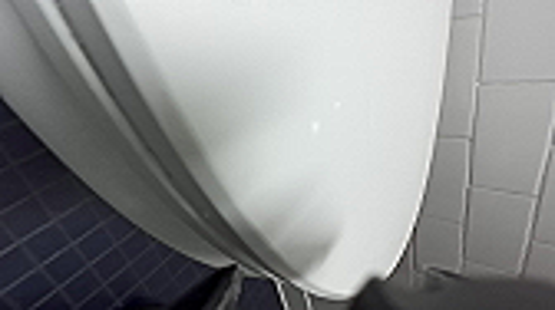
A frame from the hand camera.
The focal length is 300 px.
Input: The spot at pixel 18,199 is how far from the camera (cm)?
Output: It's about 44.3 cm away.
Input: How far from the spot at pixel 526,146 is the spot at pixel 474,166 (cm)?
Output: Looks like 7.5 cm.
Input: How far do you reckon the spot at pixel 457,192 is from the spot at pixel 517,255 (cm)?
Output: Around 14.4 cm, point to point.
